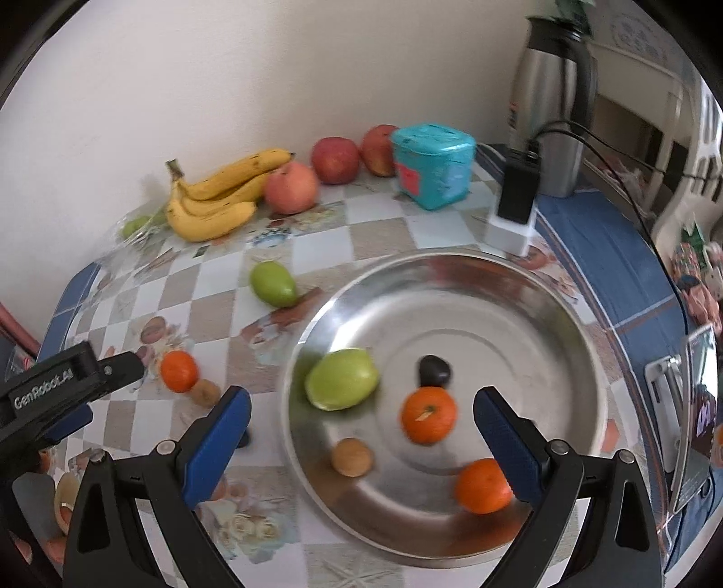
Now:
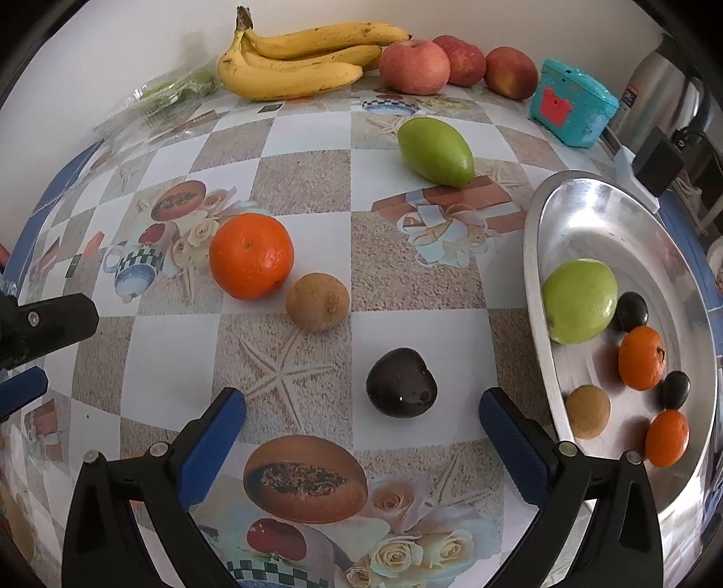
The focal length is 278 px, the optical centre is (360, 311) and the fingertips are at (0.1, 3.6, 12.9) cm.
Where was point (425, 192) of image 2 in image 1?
[272, 314]
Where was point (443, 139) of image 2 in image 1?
[269, 281]
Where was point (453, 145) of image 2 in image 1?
[275, 282]
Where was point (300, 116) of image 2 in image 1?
[214, 260]
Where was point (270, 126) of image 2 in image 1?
[198, 273]
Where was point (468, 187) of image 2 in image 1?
[302, 301]
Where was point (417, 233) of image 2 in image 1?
[260, 347]
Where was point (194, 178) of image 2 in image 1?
[160, 315]
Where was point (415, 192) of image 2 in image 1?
[265, 316]
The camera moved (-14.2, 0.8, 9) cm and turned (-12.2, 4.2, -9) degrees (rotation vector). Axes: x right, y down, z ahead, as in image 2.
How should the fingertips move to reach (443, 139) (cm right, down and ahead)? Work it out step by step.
Same point in image 1: (269, 281)
Lens distortion: too large to triangulate
Depth ~ 13.5 cm
Right of the camera ~ 4.9 cm
Down from the camera ~ -10.0 cm
From the fingertips = (right, down, depth) - fingertips = (4.9, -10.0, 13.5) - (0.1, 3.6, 12.9) = (4.8, -13.6, 0.6) cm
Would the fingertips close on that exact spot? no
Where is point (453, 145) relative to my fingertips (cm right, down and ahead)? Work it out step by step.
Same point in image 1: (275, 282)
Lens distortion: too large to triangulate
Depth ~ 13.6 cm
Right of the camera ~ 5.5 cm
Down from the camera ~ -9.8 cm
From the fingertips = (right, down, depth) - fingertips = (5.5, -9.8, 13.6) - (0.1, 3.6, 12.9) = (5.4, -13.4, 0.7) cm
Would the fingertips close on that exact spot? no
